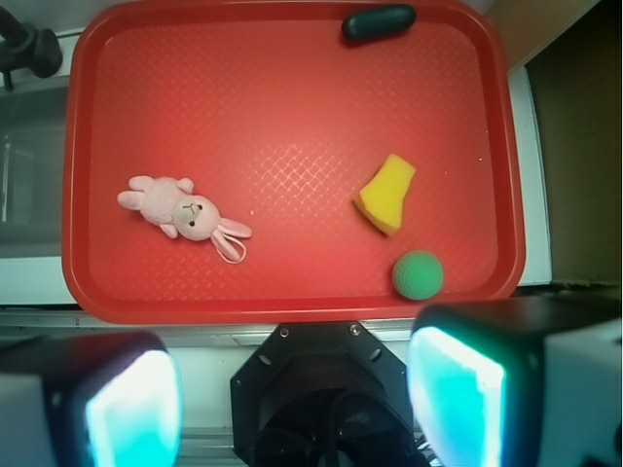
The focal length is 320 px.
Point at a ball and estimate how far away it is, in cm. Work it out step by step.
Location: (418, 274)
Edges: (393, 275), (443, 275)
Size in pixels = 443 − 393 = 50 px
Real size ≈ 4.0 cm
Depth = focal length × real size / size in pixels = 320 × 4.0 / 50 = 25.6 cm
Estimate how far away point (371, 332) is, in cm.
26.8
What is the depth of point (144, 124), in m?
0.293
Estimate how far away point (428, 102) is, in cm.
30.0
